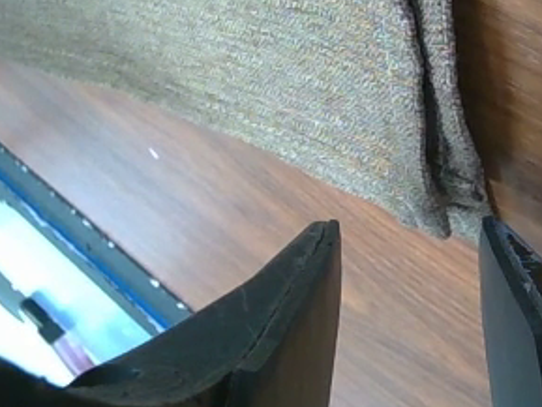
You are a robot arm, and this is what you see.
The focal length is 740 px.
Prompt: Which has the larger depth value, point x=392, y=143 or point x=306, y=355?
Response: Point x=392, y=143

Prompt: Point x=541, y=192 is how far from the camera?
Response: 14.1 centimeters

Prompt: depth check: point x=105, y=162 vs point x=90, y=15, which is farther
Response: Point x=105, y=162

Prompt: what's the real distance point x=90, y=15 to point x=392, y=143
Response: 12.7 centimeters

